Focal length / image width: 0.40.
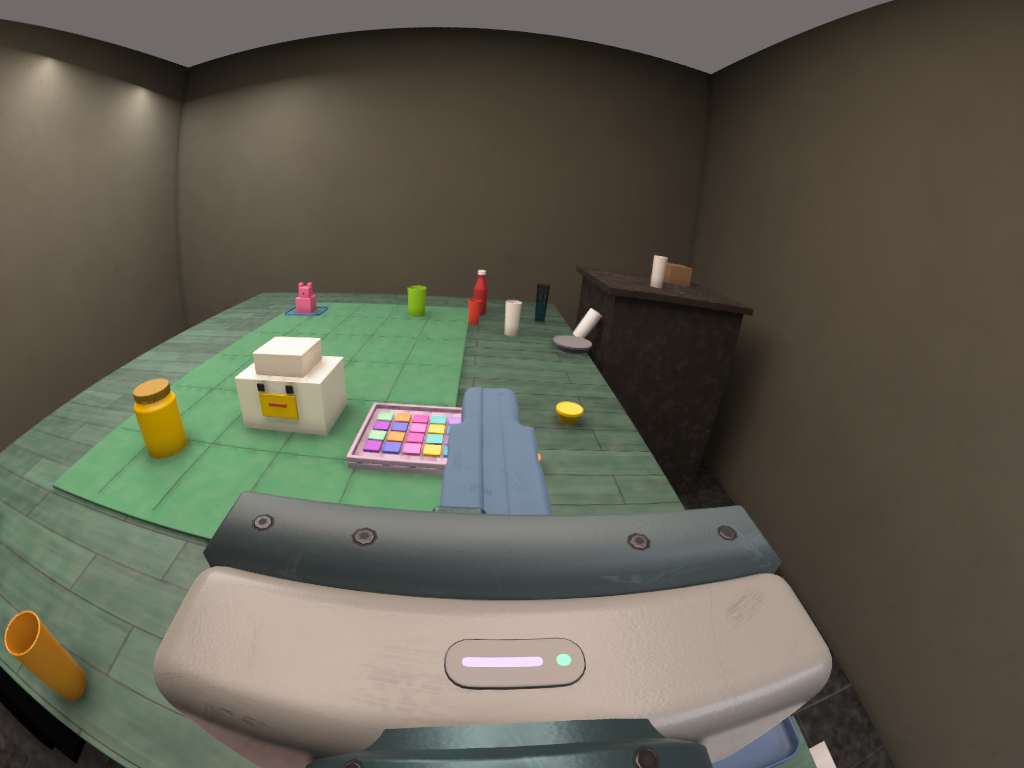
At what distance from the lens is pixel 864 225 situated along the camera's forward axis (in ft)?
3.34

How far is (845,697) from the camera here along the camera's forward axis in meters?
0.76

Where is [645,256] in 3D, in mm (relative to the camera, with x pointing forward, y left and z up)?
(2406, -847, 809)

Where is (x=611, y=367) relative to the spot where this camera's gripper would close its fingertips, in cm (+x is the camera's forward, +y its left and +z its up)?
(142.2, -40.4, 7.6)

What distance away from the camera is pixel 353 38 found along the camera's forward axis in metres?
1.72

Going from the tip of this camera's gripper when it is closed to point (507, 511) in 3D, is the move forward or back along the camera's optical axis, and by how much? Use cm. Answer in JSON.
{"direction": "back", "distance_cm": 6.8}

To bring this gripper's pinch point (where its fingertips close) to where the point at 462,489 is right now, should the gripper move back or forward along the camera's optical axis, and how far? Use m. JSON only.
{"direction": "back", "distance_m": 0.063}

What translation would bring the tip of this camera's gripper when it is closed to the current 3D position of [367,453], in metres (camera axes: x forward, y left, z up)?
(0.565, 0.263, -0.121)

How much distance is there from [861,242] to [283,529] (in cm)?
174.4

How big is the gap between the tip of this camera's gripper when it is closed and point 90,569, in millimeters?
730

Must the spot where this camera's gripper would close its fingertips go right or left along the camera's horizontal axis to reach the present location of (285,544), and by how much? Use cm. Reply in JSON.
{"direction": "left", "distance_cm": 3.1}

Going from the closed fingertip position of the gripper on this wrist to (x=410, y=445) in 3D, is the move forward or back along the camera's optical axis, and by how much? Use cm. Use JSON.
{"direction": "forward", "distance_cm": 59.3}

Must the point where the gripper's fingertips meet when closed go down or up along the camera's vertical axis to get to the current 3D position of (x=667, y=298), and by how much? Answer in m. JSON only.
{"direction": "up", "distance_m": 0.336}

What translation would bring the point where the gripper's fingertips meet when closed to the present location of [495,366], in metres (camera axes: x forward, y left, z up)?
(1.095, 0.042, 0.065)

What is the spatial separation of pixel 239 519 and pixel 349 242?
8.387 feet

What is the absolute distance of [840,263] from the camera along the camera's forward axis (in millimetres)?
1172

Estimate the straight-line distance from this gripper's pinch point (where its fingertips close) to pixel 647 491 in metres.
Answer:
0.66

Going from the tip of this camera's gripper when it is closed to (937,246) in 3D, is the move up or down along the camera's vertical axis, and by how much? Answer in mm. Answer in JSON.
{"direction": "up", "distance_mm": 435}

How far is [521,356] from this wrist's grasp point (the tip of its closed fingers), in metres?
1.21

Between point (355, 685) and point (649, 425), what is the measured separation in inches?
70.32
